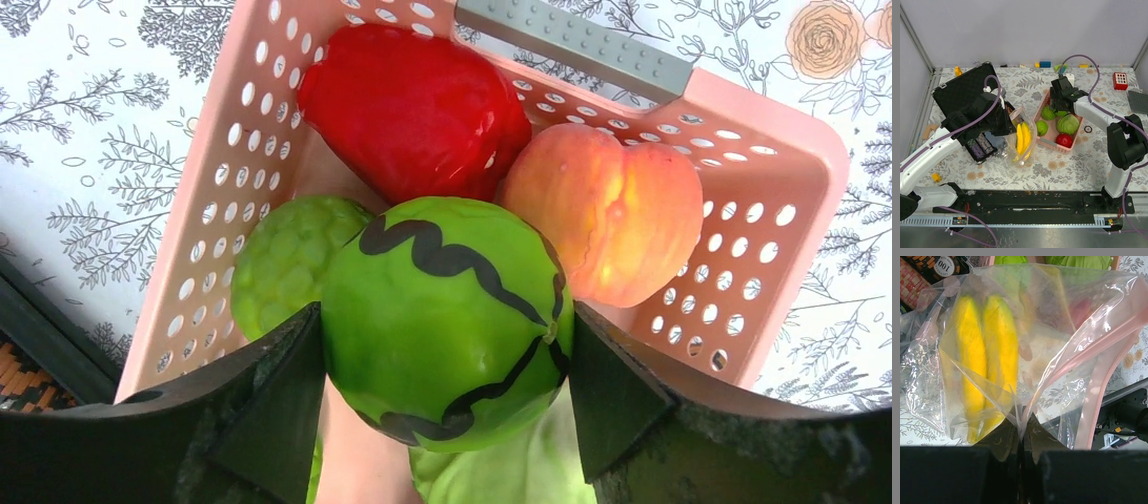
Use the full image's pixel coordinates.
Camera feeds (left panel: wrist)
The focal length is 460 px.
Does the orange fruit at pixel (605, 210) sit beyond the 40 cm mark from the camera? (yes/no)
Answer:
No.
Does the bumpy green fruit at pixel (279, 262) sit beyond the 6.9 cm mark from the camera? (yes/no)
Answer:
Yes.
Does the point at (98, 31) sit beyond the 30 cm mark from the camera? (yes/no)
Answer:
No.
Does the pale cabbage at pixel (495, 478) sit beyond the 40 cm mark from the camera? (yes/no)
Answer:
No.
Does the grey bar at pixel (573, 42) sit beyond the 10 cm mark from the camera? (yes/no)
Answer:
Yes.
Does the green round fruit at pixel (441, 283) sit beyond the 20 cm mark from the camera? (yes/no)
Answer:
No.
